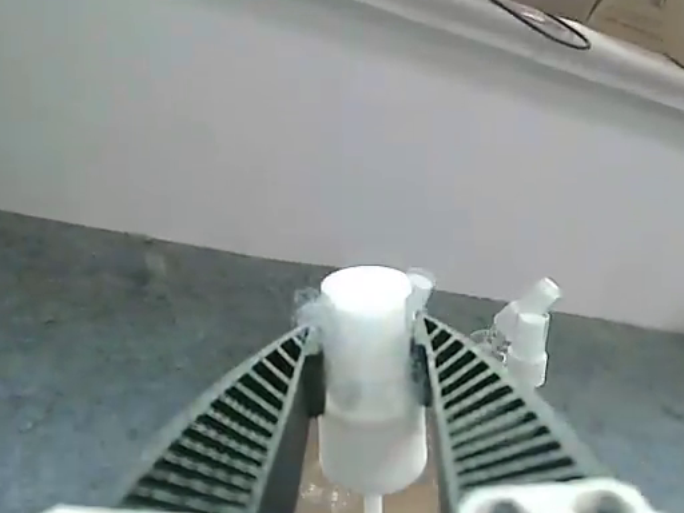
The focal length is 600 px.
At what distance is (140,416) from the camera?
14.64 inches

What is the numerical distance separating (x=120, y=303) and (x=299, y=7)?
24.6 centimetres

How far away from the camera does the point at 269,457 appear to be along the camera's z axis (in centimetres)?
9.4

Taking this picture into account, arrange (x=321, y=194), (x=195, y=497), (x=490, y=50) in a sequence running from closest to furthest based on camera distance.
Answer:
(x=195, y=497), (x=490, y=50), (x=321, y=194)

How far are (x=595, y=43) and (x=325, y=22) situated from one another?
0.194 metres

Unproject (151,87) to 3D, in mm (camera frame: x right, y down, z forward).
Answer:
(-138, -123, 444)

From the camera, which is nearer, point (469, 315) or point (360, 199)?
point (360, 199)

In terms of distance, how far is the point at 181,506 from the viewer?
3.26 inches

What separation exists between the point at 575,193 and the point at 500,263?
94 mm

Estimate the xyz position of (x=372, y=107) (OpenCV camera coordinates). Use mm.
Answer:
(24, -117, 471)

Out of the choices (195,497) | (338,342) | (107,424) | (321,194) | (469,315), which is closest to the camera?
(195,497)

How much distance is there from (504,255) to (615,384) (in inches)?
6.01

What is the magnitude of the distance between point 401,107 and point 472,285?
20.2 centimetres

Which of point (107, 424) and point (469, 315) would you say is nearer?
point (107, 424)

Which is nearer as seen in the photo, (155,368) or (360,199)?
(155,368)

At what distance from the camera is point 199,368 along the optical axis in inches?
16.43

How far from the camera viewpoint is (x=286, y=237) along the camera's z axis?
533 millimetres

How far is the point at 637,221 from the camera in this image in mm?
565

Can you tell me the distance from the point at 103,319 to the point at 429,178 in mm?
279

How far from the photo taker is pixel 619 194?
0.545m

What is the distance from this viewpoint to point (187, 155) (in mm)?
478

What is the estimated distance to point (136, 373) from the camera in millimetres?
397

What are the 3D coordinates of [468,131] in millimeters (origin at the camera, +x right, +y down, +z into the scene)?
(104, -103, 491)
